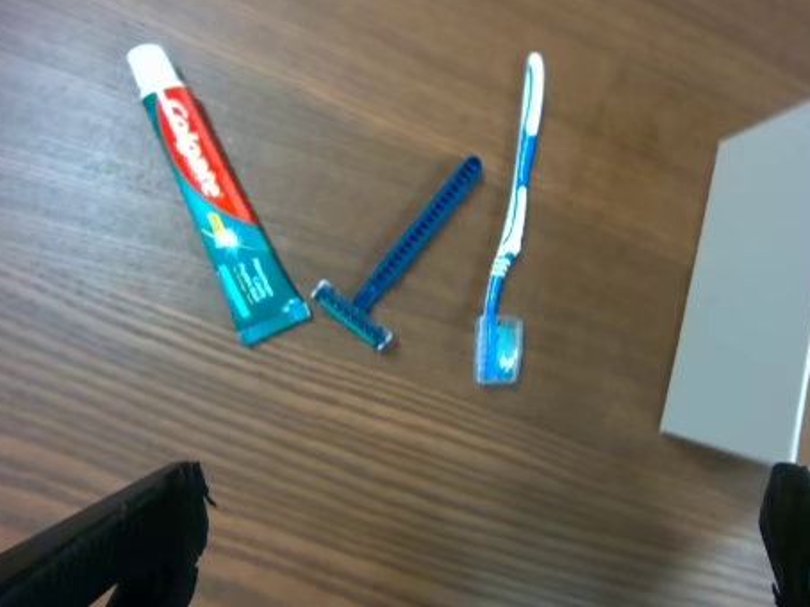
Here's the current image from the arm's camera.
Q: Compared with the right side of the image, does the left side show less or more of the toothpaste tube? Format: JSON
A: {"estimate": "more"}
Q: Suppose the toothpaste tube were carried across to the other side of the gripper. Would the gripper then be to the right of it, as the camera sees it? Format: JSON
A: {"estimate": "no"}
